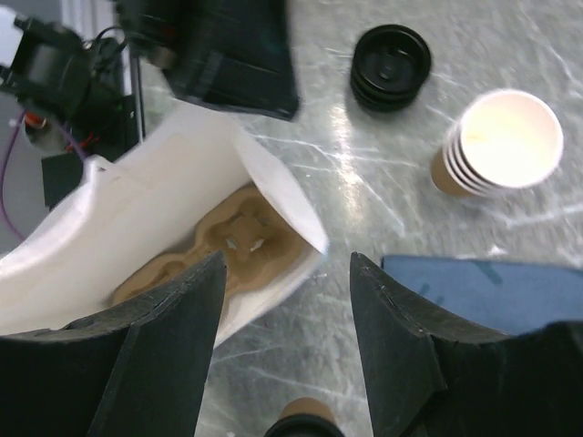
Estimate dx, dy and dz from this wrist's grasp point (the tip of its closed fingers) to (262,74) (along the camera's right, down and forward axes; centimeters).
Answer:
(-1.3, -9.1, 3.3)

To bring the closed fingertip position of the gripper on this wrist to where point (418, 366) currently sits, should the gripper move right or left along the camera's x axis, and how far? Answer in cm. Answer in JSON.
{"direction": "right", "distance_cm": 2.6}

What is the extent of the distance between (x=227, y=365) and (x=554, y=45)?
0.574 metres

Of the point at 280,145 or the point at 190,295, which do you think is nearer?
the point at 190,295

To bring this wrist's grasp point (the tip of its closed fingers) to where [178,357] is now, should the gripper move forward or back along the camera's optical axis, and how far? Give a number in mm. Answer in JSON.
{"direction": "back", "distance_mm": 55}

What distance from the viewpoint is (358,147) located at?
451 millimetres

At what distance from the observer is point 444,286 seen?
41.5 cm

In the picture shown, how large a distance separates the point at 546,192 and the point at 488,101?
0.623 ft

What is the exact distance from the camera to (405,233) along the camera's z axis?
435 mm

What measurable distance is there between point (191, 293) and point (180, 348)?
0.015 meters

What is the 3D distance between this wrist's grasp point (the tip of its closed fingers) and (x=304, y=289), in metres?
0.294

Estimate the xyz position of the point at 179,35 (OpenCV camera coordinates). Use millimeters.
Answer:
(-53, -81, 158)

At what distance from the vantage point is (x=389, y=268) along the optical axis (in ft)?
1.371

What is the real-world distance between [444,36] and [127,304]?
1.665 ft

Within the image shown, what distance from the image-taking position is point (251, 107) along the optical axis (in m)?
0.191

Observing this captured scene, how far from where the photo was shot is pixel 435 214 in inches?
17.17

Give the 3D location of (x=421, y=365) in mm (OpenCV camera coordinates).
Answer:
(21, 26, 61)

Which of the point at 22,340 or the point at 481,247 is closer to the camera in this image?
the point at 22,340

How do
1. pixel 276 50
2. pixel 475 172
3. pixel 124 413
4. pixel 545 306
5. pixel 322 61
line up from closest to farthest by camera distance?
pixel 124 413 < pixel 276 50 < pixel 475 172 < pixel 545 306 < pixel 322 61

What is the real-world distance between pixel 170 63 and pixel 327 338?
13.96 inches

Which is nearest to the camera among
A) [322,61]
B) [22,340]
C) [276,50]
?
[22,340]

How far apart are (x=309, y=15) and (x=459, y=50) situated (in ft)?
0.661

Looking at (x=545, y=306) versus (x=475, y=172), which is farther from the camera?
(x=545, y=306)

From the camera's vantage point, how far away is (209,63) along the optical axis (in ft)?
0.499

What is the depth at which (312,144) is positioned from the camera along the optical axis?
454mm

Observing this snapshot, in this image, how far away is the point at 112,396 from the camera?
0.206 feet

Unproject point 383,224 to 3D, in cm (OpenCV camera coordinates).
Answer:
(10.4, 1.0, 43.8)
